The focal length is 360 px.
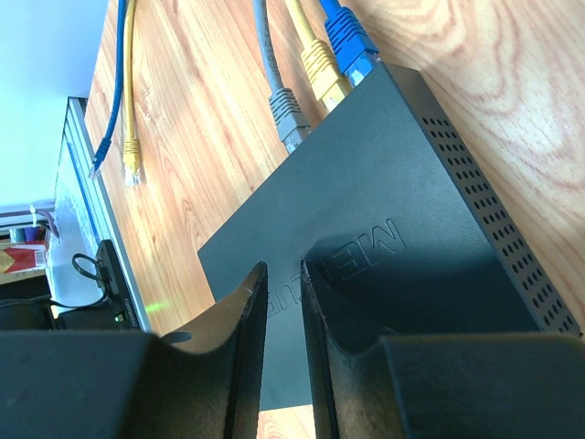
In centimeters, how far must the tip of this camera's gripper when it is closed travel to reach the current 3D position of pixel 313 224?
2.2

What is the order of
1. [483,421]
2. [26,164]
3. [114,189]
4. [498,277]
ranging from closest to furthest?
[483,421] → [498,277] → [114,189] → [26,164]

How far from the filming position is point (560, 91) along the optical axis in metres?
0.10

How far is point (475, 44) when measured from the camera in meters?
0.11

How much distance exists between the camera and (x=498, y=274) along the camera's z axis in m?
0.10

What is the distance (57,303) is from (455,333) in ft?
1.34

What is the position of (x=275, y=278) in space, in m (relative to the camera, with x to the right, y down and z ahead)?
(-0.006, 0.028, 0.164)

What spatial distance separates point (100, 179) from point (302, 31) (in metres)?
0.39

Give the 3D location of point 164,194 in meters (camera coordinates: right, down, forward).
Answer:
(-0.106, -0.020, 0.304)

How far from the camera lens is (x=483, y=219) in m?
0.10

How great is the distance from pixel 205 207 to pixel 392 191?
0.557 ft

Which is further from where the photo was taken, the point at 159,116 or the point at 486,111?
the point at 159,116

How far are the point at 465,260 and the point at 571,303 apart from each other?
0.04m

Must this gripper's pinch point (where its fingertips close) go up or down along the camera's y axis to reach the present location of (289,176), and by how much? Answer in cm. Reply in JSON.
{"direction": "up", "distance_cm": 3.8}

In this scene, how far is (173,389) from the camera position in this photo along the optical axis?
3.8 cm

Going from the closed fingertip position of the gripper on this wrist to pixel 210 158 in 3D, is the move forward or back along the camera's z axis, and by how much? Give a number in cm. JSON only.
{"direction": "forward", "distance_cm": 9.2}

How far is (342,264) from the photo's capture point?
5.26 inches

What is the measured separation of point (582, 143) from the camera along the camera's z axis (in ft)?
0.32

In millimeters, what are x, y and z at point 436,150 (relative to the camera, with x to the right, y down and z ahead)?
(43, -20, 103)

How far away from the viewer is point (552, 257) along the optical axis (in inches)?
4.15

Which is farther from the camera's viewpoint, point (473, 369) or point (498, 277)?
point (498, 277)

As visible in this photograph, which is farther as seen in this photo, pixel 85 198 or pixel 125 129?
pixel 85 198

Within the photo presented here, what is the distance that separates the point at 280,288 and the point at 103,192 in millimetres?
368

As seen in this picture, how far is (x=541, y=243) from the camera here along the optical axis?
107 mm

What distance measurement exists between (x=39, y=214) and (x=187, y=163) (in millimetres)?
563

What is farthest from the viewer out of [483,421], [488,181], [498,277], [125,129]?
[125,129]

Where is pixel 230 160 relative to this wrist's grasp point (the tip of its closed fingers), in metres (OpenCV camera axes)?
(-0.035, -0.056, 0.074)
